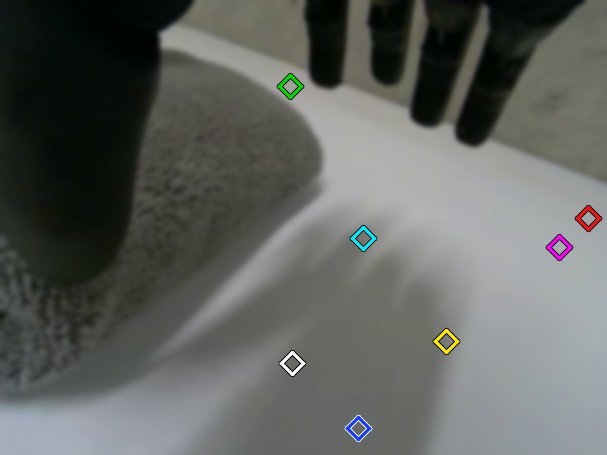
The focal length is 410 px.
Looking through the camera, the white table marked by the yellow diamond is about 258 millimetres away.
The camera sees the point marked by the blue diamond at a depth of 210 millimetres.
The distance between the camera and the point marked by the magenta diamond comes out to 358 millimetres.
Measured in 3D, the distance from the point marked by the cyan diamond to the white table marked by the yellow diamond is 109 millimetres.
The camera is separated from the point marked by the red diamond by 411 millimetres.
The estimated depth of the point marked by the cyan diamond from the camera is 334 millimetres.
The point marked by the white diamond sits 237 millimetres from the camera.
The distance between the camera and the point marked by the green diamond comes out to 603 millimetres.
